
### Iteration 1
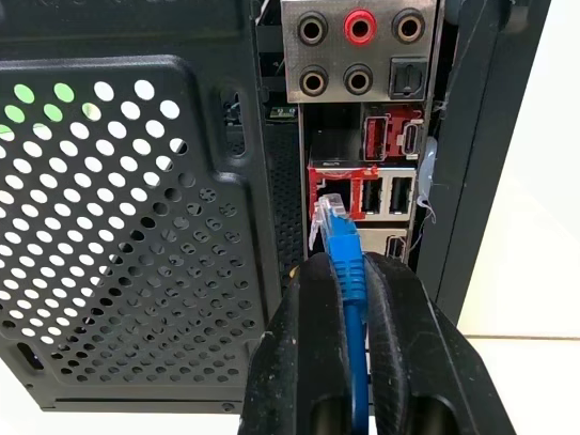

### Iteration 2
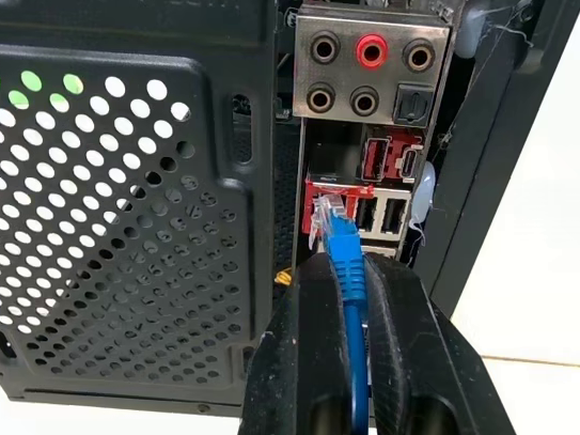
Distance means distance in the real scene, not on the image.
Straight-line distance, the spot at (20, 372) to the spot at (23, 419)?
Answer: approx 3.0 cm
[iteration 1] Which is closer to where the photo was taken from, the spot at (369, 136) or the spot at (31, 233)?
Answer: The spot at (369, 136).
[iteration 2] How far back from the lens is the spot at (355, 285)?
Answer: Approximately 9.0 cm.
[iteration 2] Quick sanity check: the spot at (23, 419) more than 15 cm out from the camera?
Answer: Yes.
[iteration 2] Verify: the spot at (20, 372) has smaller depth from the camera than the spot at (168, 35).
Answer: No.
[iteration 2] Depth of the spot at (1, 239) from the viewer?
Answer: 14.3 cm from the camera.
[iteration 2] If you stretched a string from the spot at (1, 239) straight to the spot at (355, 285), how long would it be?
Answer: Roughly 12.4 cm in a straight line.
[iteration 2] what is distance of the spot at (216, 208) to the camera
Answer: It's 13.3 cm away.
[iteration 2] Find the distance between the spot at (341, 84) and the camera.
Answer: I'd say 11.1 cm.
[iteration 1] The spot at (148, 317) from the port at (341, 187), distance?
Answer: Looks like 9.2 cm.
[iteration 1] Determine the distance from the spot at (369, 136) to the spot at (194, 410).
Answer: Looks like 15.9 cm.
